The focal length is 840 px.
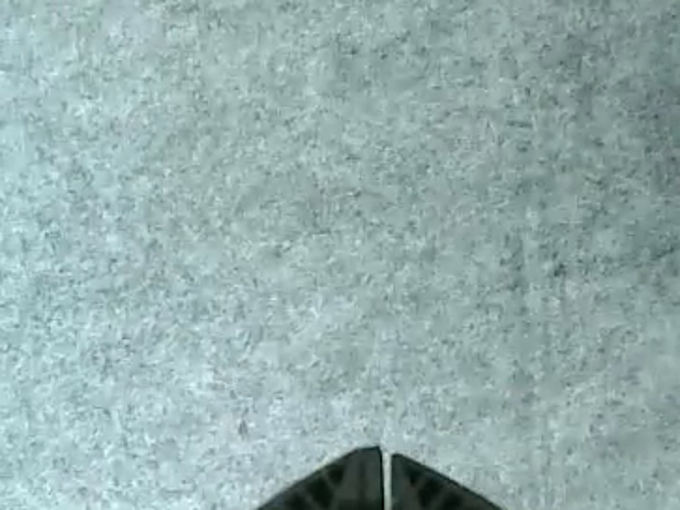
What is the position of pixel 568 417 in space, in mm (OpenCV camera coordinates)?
(71, 50, 254)

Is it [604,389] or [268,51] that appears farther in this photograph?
[268,51]

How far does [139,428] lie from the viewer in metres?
0.30

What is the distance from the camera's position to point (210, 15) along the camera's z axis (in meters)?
0.29

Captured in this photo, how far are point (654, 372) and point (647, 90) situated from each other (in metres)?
0.08

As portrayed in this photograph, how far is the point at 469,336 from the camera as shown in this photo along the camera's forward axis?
26.4cm

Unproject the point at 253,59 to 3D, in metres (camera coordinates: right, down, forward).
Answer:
(-0.027, -0.063, 0.287)

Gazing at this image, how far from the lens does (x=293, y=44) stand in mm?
283

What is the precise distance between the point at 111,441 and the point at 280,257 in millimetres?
91

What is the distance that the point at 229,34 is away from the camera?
29.0cm

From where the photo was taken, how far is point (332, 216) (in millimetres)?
278

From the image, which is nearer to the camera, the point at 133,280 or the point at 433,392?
the point at 433,392

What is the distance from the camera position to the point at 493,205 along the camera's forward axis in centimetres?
26.2

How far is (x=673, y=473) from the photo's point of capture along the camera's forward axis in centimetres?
24.3

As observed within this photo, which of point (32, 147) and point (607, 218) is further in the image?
point (32, 147)

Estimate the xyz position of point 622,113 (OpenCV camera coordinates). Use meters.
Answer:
(0.084, -0.042, 0.250)

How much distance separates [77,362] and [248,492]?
3.02 inches

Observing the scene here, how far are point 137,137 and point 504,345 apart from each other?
14.2cm

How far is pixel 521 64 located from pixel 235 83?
0.09 meters

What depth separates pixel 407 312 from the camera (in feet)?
0.89
